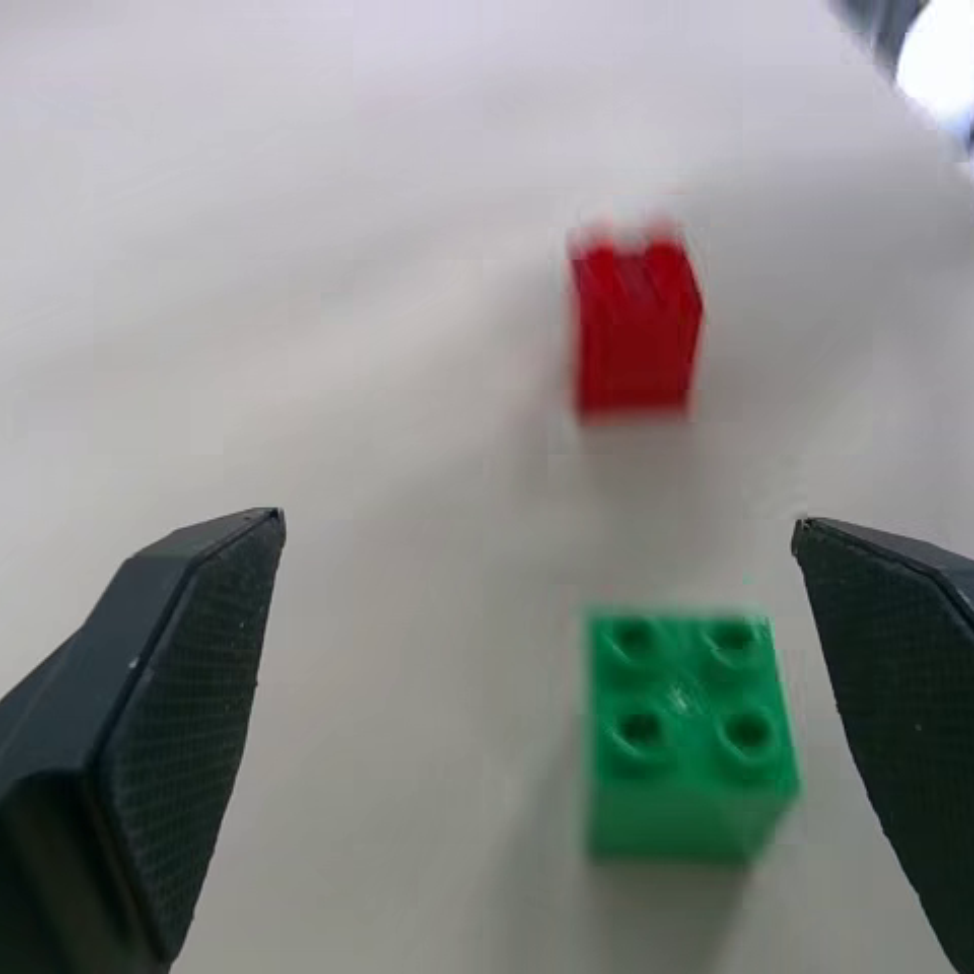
If this photo were flipped vertically, which side would the green cube seen at (692, 772) be on, left or right?
right

Counting pixel rows from the top of the image, which of the green cube seen at (692, 772) or the red cube seen at (638, 299) has the lower row index?
the red cube

In the OpenGL convention, where the camera looks down the negative z axis, which object has the more negative z value, the green cube seen at (692, 772) or the red cube seen at (638, 299)?
the red cube

From the middle of the image, which direction, left or right, should a sideways sweep go so that it meets the green cube seen at (692, 772) on its way to the border?
right

